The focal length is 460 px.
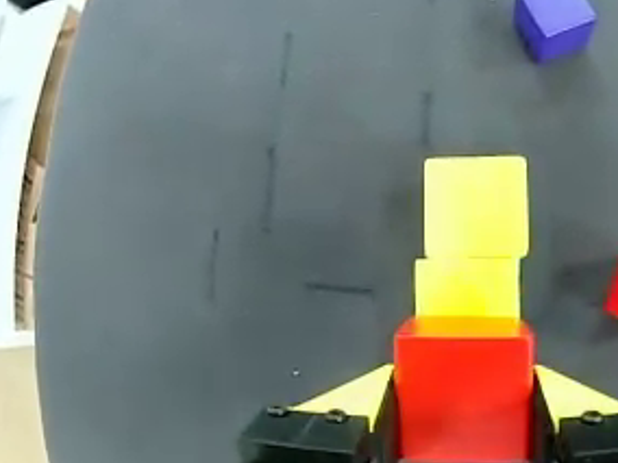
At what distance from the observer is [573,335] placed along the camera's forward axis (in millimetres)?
190

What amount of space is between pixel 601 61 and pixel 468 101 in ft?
0.25

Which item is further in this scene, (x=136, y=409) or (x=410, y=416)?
(x=136, y=409)

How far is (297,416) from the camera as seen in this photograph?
92 mm

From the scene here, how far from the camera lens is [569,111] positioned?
19.7cm

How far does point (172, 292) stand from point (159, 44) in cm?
16.6

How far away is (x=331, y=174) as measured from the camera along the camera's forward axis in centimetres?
24.0

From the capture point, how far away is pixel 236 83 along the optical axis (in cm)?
26.8

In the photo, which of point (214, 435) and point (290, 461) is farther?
point (214, 435)

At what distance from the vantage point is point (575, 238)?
0.19 metres

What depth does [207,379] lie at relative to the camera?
0.857 feet

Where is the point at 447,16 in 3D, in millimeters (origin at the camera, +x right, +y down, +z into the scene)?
(70, -119, 224)

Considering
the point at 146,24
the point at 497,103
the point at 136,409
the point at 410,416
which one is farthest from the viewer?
the point at 146,24

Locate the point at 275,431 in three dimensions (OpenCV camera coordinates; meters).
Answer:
(-0.009, 0.039, 0.086)

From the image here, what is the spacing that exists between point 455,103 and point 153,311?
0.22 metres

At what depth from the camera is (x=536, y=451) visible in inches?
3.55

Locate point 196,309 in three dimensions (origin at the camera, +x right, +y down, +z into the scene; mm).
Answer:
(-68, 46, 265)

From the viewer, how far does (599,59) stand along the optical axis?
192 mm

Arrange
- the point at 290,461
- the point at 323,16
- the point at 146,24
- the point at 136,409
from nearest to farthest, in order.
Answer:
the point at 290,461 → the point at 323,16 → the point at 136,409 → the point at 146,24

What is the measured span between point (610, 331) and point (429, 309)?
121mm

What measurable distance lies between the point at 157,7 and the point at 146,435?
0.29m

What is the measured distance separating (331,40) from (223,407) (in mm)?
220
